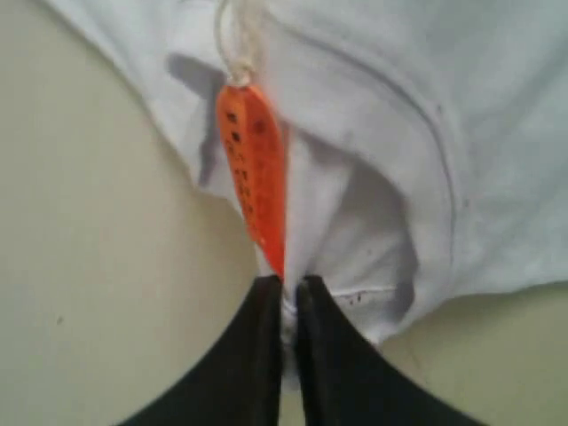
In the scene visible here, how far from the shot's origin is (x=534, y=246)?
187 millimetres

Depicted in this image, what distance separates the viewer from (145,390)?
0.31m

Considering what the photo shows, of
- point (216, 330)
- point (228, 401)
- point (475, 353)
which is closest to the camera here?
point (228, 401)

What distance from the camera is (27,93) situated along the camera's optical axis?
26.5 cm

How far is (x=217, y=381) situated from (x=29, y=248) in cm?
28.9

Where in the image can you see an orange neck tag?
[256, 169]

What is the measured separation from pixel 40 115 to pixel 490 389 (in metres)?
0.29

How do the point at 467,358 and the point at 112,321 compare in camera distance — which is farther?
the point at 112,321

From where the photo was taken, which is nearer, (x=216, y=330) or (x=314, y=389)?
(x=314, y=389)

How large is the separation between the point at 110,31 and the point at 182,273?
0.14 meters

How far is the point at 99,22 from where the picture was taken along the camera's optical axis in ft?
0.77

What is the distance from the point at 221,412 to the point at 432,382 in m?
0.20

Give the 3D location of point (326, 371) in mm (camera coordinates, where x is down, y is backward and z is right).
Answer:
(30, -73, 7)

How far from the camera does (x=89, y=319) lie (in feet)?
1.01

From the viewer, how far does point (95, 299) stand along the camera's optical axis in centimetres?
30.0

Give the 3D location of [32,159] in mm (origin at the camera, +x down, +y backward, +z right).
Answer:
(-22, -281, -159)

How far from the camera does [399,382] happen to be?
6.9 centimetres

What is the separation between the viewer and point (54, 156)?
0.27m
